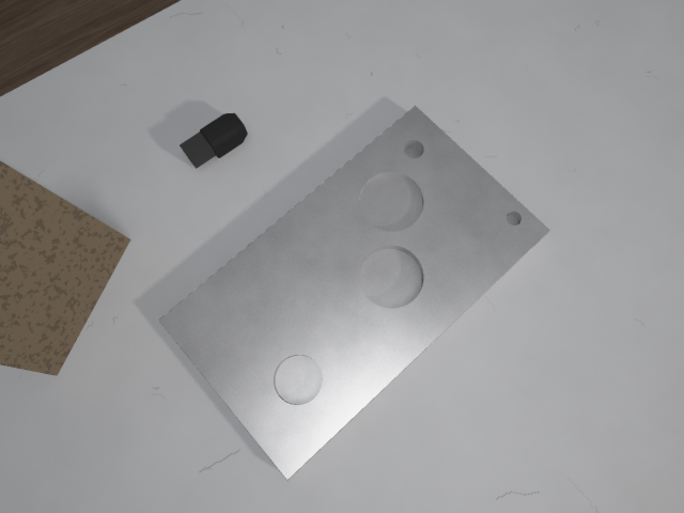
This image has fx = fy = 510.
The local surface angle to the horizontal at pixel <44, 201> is 74°.
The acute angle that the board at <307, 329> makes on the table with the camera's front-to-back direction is 52°.
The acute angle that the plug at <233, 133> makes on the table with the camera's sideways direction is 37°.
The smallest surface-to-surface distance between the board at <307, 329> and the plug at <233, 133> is 0.060 meters.
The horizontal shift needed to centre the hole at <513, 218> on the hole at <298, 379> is 0.160 meters.
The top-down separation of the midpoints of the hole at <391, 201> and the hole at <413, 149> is 0.038 meters.
